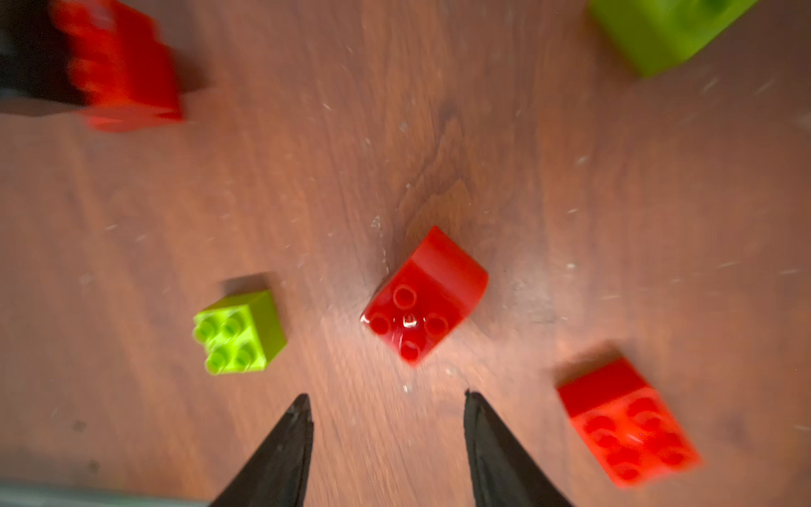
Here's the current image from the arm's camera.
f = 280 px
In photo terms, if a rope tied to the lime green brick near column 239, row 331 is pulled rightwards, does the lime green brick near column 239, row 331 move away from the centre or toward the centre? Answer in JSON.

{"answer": "toward the centre"}

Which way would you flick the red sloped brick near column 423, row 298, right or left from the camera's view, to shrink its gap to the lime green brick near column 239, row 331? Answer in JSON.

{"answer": "left"}

